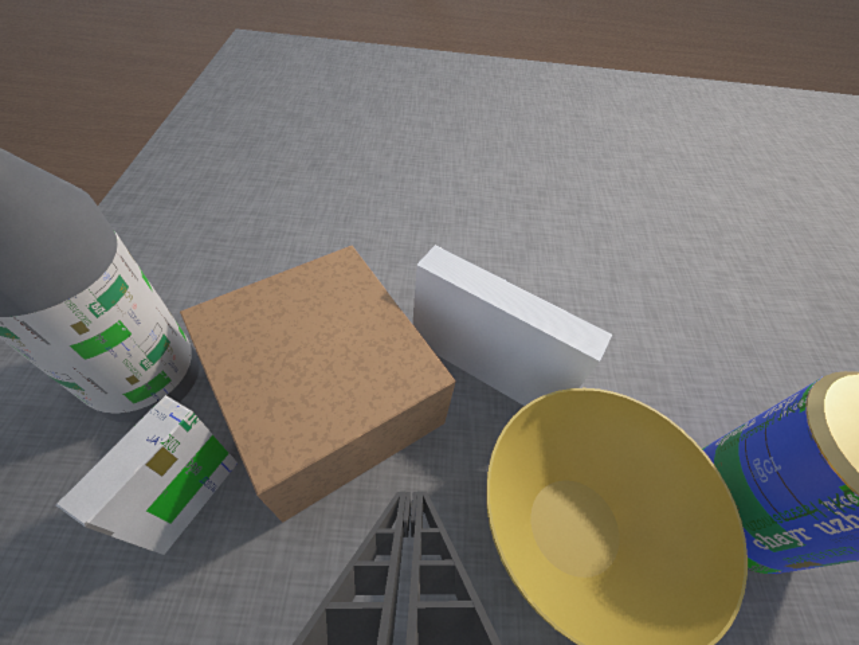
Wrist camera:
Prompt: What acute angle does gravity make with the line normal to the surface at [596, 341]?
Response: 0 degrees

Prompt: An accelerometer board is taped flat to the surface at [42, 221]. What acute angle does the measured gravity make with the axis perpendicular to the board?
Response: 61 degrees

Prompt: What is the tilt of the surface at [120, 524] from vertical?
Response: 0 degrees

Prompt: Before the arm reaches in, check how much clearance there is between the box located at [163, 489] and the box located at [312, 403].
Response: 9 mm

